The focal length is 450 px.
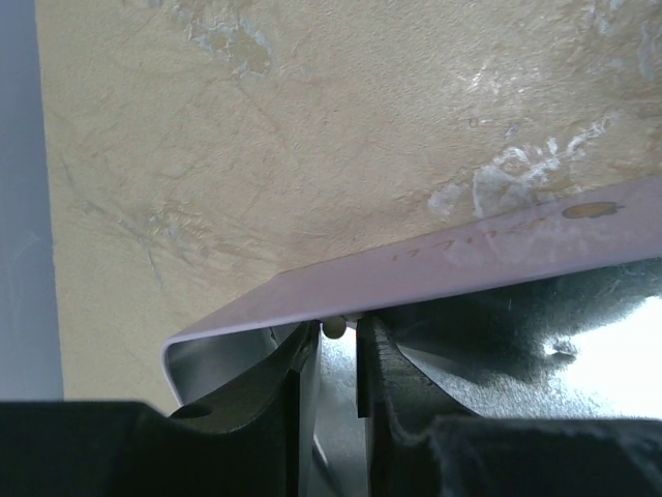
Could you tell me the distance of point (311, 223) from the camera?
0.154 m

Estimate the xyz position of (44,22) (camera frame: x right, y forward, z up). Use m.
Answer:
(-0.118, 0.194, 0.094)

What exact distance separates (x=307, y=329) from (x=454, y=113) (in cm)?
7.3

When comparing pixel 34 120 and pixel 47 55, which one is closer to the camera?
pixel 47 55

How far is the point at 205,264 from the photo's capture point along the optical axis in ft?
0.621

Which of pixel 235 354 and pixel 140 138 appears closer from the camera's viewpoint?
pixel 235 354

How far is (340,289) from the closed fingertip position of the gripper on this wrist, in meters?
0.030

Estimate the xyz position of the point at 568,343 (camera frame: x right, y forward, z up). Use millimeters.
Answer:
(65, 116, -26)

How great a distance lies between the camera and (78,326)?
10.36 inches

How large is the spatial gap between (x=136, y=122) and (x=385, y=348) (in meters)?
0.139

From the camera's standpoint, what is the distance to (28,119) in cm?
22.3

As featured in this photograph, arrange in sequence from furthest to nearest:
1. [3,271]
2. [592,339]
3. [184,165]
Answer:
1. [3,271]
2. [184,165]
3. [592,339]

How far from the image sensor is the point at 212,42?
6.02 inches

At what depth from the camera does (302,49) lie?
136mm

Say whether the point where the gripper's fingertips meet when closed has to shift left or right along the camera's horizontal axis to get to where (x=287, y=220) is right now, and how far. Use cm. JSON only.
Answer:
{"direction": "left", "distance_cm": 2.0}

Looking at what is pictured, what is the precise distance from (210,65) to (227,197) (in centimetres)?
4.6

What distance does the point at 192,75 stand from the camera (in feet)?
0.530

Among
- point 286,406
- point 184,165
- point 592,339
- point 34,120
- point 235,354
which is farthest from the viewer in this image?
point 34,120

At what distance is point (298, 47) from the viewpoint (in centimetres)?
13.6

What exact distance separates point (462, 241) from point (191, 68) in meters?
0.113

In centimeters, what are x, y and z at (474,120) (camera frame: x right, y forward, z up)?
(3.8, 11.6, 3.4)

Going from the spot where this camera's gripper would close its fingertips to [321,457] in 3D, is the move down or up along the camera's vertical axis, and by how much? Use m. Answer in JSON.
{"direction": "down", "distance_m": 0.058}

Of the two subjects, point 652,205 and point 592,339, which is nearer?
point 652,205

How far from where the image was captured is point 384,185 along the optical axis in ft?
0.444

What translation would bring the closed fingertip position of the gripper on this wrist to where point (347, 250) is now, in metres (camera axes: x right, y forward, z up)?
(0.001, 0.002, 0.026)

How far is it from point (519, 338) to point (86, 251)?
209mm

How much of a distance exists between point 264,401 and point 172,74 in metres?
0.133
